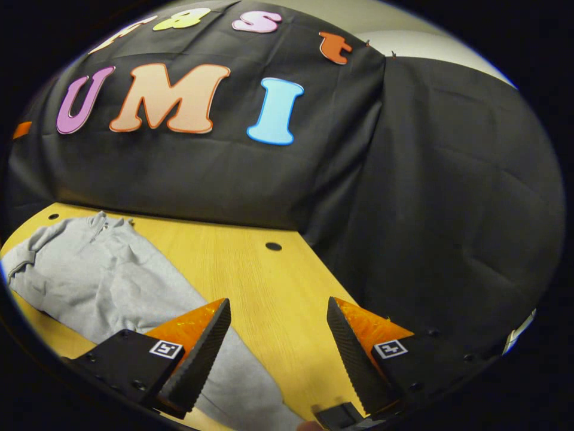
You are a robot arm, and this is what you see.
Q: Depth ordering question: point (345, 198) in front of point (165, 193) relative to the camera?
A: no
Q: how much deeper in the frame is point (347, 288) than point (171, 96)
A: About 36.8 cm further away.
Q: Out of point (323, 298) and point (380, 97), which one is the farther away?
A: That's point (380, 97).
